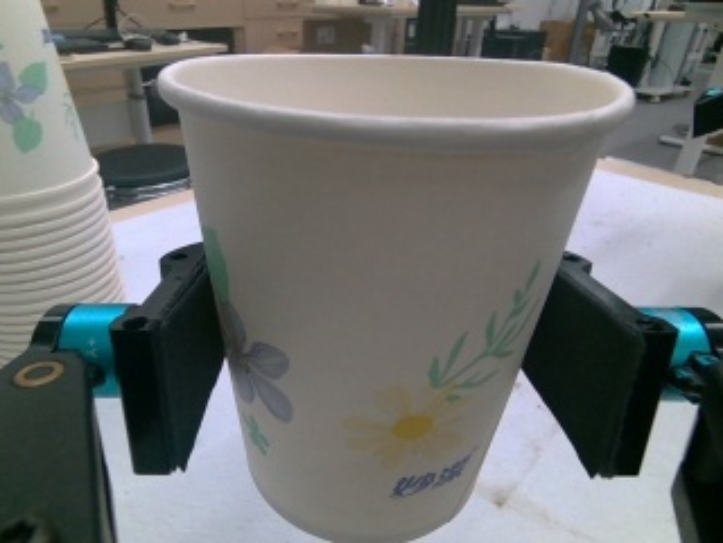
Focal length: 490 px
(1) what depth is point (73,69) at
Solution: 1.21 m
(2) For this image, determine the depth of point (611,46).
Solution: 4.71 m
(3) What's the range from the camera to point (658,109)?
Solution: 4.07 m
